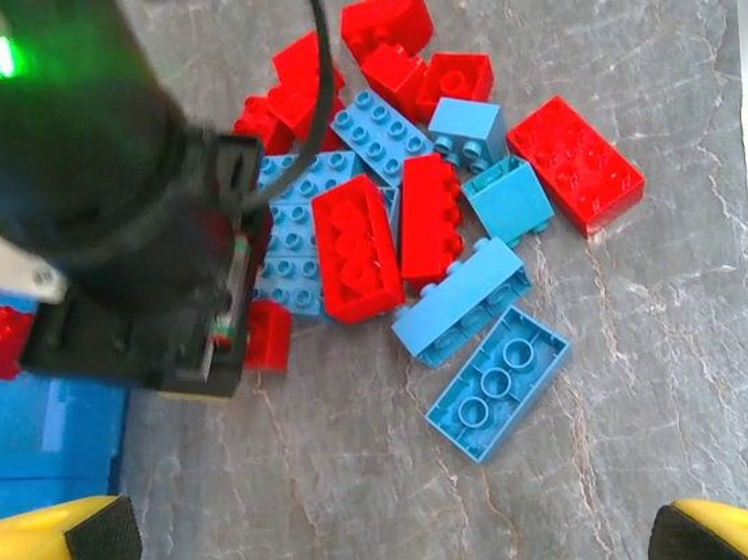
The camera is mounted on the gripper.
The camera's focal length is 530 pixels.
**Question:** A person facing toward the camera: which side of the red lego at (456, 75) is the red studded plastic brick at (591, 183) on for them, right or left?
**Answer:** left

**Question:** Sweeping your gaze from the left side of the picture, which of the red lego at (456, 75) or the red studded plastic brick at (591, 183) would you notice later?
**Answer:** the red studded plastic brick

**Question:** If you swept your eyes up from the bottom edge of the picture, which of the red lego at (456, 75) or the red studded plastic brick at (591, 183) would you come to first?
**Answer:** the red studded plastic brick

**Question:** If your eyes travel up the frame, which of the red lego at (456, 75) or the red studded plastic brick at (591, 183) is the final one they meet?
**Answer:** the red lego

